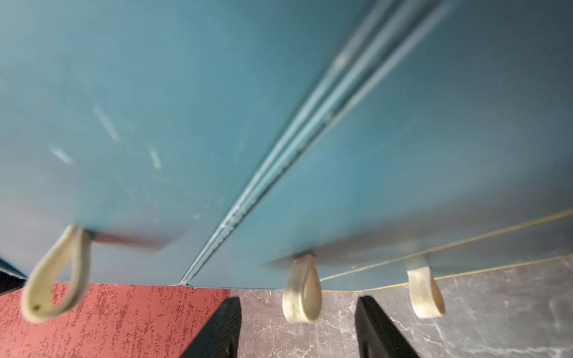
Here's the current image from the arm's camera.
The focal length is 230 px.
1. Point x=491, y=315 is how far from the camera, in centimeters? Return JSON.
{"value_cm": 12.5}
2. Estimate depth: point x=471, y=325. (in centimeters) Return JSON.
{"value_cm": 13.2}
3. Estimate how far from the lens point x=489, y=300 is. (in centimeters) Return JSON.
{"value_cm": 12.7}
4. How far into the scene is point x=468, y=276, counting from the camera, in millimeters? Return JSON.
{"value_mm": 138}
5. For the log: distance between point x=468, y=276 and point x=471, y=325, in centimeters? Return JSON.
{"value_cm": 2.5}
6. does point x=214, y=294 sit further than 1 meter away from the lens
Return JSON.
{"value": false}
